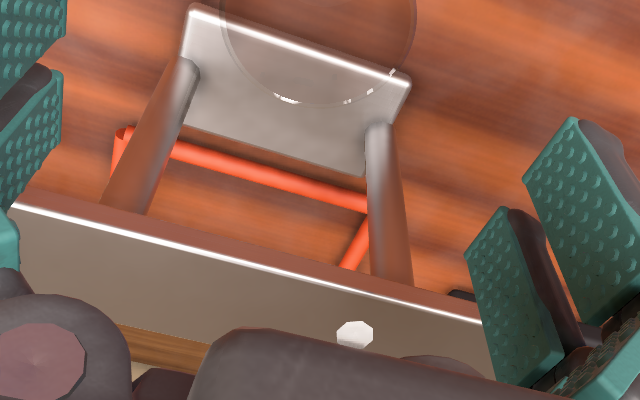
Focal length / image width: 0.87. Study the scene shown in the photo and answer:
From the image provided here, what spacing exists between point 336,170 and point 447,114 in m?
0.071

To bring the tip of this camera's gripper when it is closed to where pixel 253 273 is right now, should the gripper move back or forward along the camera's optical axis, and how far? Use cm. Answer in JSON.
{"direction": "forward", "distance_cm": 4.5}

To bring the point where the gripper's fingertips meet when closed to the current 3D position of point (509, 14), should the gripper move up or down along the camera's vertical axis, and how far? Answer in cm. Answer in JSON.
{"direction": "up", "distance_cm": 7.4}

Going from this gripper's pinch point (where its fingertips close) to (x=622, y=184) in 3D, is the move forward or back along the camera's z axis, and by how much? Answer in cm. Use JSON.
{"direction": "back", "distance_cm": 2.3}

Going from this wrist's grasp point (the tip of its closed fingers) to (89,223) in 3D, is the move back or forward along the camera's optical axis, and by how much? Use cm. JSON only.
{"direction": "forward", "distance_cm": 3.4}

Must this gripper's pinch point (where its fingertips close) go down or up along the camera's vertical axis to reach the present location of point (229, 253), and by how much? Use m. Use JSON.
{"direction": "down", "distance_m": 0.035}

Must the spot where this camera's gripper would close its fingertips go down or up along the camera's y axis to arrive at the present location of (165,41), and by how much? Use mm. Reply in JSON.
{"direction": "up", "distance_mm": 65}

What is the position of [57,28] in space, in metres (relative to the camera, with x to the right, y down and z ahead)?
(-0.054, -0.035, 0.114)

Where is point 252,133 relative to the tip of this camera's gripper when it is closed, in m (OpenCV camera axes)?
(-0.034, -0.020, 0.176)

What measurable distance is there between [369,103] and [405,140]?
4.1cm

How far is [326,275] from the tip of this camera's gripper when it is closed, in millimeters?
66

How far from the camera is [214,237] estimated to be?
18.0 cm

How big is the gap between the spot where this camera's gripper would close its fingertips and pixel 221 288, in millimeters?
75

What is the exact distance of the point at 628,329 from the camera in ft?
0.269

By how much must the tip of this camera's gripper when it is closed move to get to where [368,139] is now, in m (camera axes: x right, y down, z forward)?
(0.029, -0.015, 0.162)

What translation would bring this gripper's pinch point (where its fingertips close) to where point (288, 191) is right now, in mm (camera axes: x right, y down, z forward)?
(-16, 12, 206)

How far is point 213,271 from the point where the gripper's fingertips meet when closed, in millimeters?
68

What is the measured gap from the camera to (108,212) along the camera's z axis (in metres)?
0.173

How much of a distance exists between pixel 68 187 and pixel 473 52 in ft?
0.854

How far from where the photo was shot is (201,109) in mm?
302
